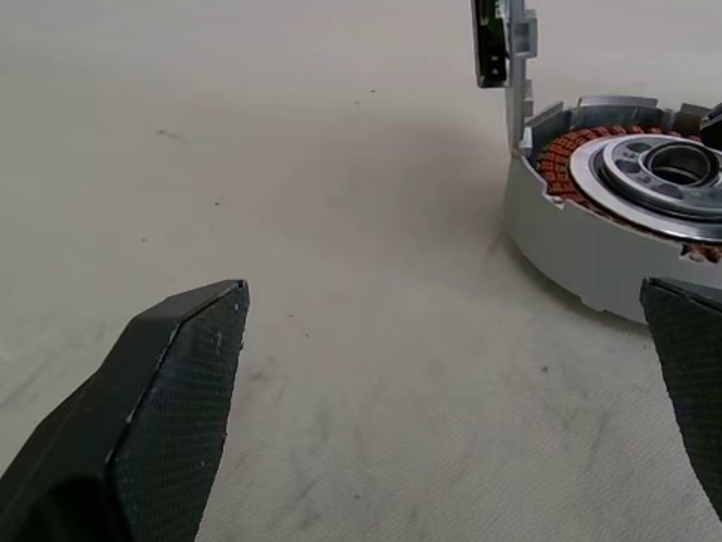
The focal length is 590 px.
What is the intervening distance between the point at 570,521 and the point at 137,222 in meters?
0.143

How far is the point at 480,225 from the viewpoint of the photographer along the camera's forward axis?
0.185m

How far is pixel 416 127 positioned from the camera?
0.231m

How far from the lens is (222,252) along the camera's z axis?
6.70 inches

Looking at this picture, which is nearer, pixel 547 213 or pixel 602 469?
pixel 602 469

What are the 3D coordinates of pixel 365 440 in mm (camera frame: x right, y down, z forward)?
(1, 36, 124)

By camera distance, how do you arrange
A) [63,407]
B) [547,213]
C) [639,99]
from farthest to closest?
1. [639,99]
2. [547,213]
3. [63,407]

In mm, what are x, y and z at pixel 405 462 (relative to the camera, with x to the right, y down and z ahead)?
(9, 39, 120)

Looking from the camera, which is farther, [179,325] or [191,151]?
[191,151]

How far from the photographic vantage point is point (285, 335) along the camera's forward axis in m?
0.146

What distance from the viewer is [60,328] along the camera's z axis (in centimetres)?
14.7

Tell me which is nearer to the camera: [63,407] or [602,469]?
[63,407]

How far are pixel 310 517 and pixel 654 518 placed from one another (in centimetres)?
6.6

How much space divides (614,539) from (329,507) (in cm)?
5.3

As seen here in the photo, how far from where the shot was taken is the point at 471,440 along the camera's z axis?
0.406ft

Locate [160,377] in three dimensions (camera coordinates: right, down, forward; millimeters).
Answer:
(-23, 12, 68)

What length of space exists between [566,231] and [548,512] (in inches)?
2.71

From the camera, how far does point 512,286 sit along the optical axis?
163mm

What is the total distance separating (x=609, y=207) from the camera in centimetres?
14.9

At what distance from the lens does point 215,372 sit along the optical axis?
87mm

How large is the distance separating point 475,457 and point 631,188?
8.5 centimetres

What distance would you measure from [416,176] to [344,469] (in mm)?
115

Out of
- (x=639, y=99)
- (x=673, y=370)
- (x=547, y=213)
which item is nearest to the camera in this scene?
(x=673, y=370)
